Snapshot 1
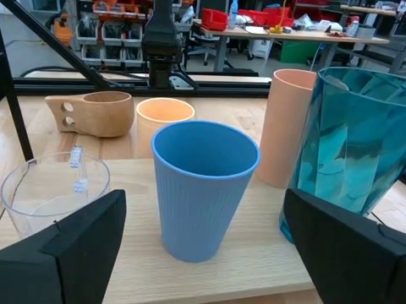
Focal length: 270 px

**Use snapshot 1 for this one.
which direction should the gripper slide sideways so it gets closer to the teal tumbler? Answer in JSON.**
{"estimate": "right"}

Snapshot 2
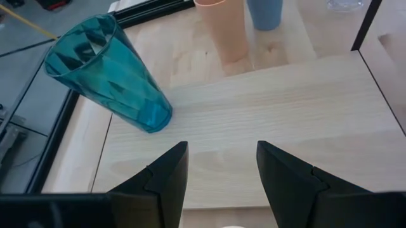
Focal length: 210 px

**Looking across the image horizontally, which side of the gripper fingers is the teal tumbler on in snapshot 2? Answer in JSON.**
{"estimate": "left"}

